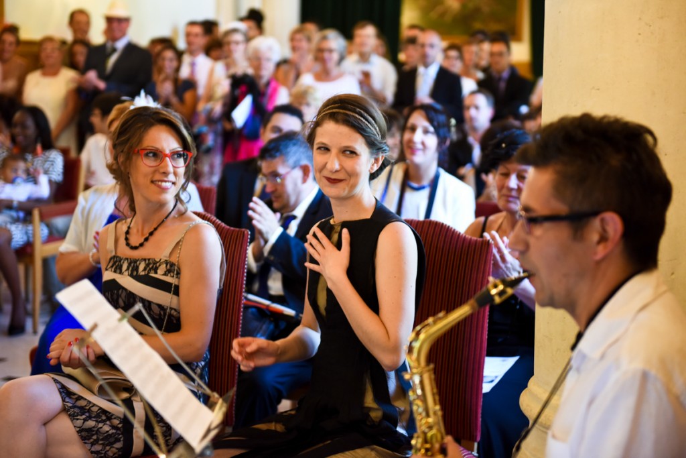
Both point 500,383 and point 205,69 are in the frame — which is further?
point 205,69

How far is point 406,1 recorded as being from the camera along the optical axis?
12.4 metres

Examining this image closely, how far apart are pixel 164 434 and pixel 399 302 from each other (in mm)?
772

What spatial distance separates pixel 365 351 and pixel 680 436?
926mm

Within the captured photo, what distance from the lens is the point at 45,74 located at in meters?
7.88

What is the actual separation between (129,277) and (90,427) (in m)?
0.46

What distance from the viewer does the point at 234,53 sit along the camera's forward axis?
7383mm

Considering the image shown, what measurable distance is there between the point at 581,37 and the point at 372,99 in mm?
675

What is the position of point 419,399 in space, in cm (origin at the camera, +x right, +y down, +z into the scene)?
(15, 33, 149)

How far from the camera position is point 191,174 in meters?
2.54

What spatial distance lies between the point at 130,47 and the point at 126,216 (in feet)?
19.0

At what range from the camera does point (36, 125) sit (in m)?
5.80

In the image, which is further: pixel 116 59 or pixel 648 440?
pixel 116 59

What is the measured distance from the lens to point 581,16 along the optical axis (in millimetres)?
1893

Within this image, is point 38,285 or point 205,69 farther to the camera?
point 205,69

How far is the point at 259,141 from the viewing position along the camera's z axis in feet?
19.9

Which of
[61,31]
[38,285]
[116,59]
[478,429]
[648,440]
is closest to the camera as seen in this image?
[648,440]

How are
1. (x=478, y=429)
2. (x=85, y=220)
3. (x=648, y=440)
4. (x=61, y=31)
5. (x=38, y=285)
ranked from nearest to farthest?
(x=648, y=440), (x=478, y=429), (x=85, y=220), (x=38, y=285), (x=61, y=31)

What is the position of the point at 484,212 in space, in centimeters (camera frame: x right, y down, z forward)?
(64, -7, 353)

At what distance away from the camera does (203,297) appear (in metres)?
2.24

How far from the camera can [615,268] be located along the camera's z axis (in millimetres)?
1306

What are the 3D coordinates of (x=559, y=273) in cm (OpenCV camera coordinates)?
(37, 8, 133)

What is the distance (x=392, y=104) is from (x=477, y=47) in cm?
202
